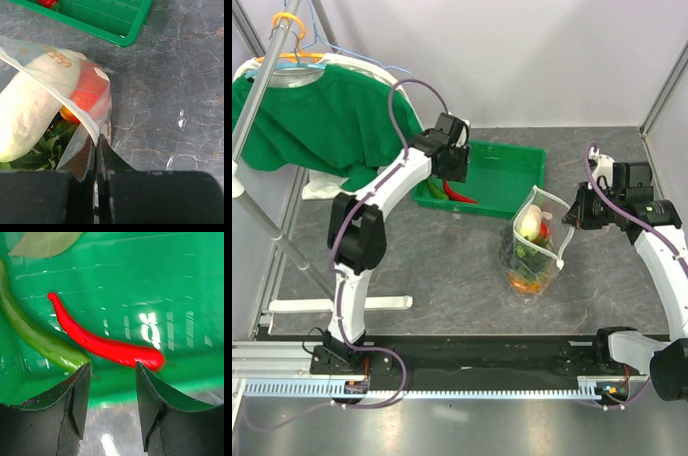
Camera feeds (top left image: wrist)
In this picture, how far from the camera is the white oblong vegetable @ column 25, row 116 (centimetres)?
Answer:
15.5 centimetres
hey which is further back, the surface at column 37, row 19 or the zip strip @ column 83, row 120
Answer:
The surface at column 37, row 19
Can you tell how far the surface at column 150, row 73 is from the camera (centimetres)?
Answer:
31.4 centimetres
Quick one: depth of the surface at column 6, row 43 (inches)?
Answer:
4.6 inches
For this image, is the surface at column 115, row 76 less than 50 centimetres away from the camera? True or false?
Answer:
True
